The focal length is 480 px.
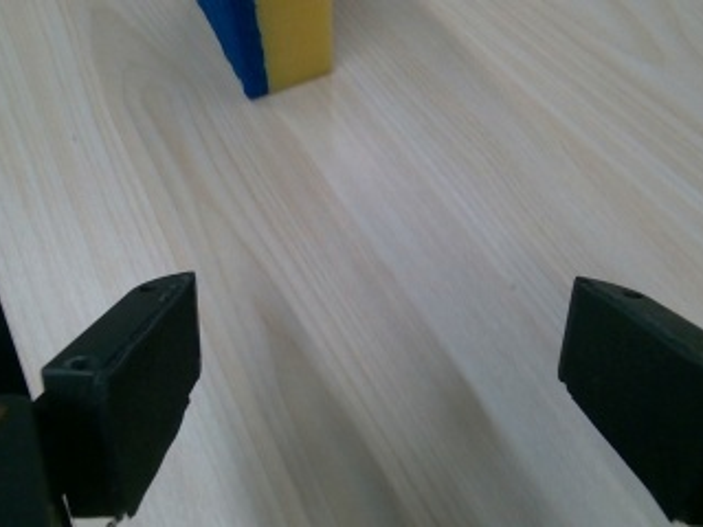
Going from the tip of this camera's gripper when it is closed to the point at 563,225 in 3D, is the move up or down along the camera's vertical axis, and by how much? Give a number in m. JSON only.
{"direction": "up", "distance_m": 0.019}

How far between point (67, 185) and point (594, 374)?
0.533 feet

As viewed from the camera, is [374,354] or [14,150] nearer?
[374,354]

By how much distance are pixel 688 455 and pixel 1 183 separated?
196 mm

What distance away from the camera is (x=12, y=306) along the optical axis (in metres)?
0.139

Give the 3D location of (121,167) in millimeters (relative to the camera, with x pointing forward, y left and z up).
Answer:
(160, 78, 33)

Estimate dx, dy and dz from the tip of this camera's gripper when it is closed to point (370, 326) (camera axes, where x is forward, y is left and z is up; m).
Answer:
(0.026, -0.001, -0.012)

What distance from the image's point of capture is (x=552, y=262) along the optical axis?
5.81 inches

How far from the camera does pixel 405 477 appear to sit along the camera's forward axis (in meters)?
0.123

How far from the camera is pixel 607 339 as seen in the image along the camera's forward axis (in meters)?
0.084

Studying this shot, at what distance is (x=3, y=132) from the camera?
6.50 inches

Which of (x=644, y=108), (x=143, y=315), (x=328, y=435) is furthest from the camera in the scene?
(x=644, y=108)

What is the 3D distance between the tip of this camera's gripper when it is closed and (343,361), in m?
0.031

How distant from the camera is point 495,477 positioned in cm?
12.3

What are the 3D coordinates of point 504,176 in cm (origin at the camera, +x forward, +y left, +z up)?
(15.9, -5.0, 2.9)

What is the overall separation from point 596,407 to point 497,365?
0.048 m

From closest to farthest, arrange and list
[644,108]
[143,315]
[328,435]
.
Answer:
[143,315] → [328,435] → [644,108]

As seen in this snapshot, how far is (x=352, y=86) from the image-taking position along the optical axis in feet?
0.572

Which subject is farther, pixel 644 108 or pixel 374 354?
pixel 644 108

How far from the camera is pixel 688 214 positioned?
6.09 inches

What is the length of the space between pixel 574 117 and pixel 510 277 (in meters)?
0.067

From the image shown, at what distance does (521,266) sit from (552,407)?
41 millimetres

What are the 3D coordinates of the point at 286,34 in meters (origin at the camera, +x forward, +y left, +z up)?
(0.152, 0.021, 0.073)

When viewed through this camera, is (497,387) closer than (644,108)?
Yes

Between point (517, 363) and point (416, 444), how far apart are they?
0.119 feet

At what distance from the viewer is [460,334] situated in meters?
0.138

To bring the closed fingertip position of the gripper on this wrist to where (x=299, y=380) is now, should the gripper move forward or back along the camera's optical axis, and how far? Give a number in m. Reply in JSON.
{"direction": "forward", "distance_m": 0.020}
